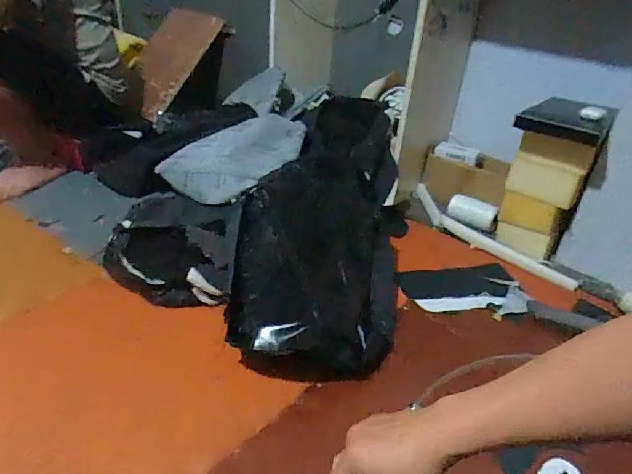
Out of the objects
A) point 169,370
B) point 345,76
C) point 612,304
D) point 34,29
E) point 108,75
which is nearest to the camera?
point 169,370

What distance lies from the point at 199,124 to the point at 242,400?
1003mm

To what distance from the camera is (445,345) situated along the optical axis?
790 mm

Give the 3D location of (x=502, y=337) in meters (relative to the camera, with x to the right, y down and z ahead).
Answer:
(0.353, 0.189, 0.793)

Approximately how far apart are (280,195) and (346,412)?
1.530ft

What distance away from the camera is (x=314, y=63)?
1281 mm

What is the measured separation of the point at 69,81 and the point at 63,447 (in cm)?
94.9

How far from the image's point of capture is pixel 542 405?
0.336 metres

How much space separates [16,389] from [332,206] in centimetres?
64.3

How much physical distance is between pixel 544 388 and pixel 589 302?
71.6 cm

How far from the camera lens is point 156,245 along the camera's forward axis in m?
0.841

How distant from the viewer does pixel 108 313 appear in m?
0.761

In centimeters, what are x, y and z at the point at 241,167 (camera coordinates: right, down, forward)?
(-18.5, -17.4, 107.9)

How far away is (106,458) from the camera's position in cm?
57.2

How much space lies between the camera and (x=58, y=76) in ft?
3.712

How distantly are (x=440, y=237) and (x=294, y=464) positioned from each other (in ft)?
2.185

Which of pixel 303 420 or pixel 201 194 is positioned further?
pixel 201 194

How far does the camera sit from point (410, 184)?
4.142ft

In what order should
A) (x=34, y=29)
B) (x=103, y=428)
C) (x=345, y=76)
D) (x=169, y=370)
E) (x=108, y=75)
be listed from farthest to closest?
(x=345, y=76)
(x=108, y=75)
(x=34, y=29)
(x=169, y=370)
(x=103, y=428)

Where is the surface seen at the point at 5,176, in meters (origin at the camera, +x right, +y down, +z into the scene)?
(-0.782, -0.152, 1.108)

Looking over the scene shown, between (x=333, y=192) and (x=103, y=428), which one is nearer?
(x=103, y=428)

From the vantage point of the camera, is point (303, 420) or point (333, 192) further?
point (333, 192)

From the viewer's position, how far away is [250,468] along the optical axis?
55.2 centimetres
